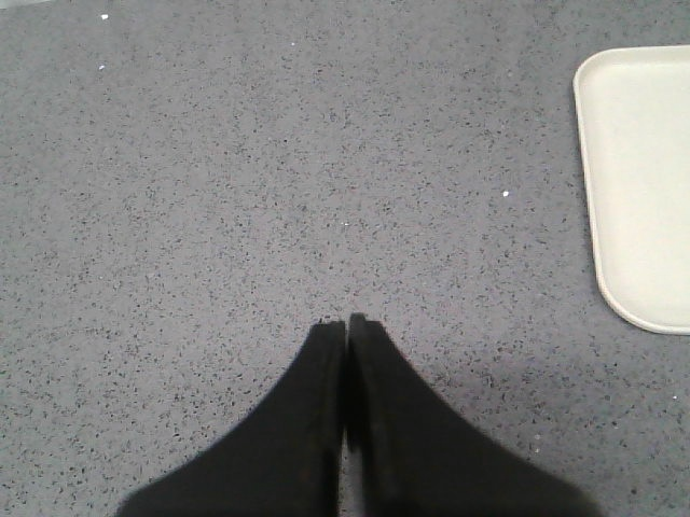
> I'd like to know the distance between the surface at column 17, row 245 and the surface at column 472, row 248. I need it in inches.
13.7
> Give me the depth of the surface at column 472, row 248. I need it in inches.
13.8
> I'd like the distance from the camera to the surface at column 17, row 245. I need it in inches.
16.5
